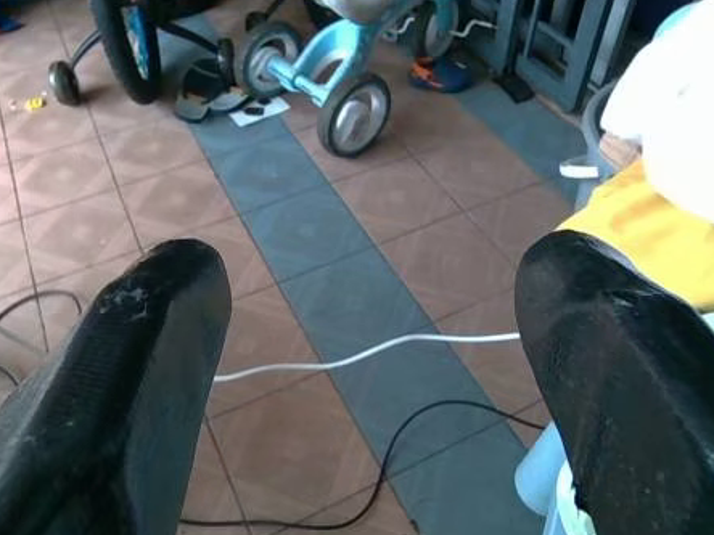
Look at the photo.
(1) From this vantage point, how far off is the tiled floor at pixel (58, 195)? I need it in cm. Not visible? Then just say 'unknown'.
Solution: It's roughly 119.2 cm from the lens.
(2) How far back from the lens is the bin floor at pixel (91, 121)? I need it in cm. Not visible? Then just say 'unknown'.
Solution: unknown
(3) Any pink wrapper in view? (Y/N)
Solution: N
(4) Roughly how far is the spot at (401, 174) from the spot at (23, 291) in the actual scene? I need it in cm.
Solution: Somewhere around 68.8 cm.
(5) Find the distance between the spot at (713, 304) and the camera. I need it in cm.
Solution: About 26.4 cm from the camera.
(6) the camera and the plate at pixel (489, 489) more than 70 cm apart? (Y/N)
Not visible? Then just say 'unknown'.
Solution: unknown
